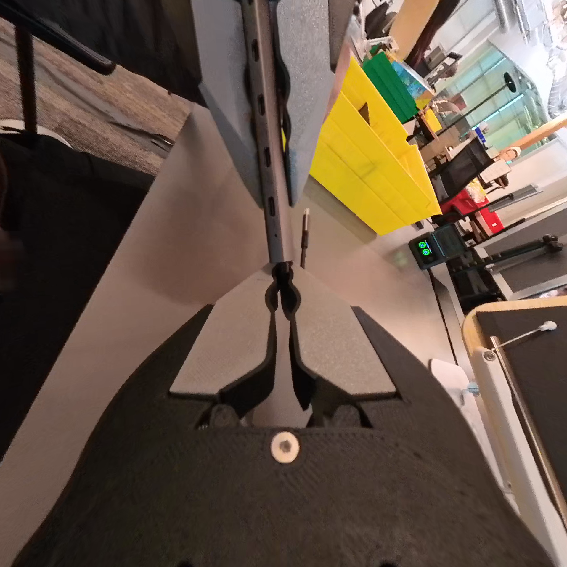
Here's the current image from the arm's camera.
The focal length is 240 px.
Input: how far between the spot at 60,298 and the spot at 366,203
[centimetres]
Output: 41.7
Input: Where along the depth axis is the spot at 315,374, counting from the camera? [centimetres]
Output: 6.9
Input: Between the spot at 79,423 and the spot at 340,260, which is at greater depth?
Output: spot at 340,260
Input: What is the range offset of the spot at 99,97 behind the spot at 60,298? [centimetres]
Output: 80.7
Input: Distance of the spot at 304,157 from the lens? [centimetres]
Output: 11.9
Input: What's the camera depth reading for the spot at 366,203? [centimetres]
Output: 39.2
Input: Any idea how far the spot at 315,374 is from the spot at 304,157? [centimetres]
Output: 10.3
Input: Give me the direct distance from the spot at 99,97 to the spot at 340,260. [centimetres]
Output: 137.7
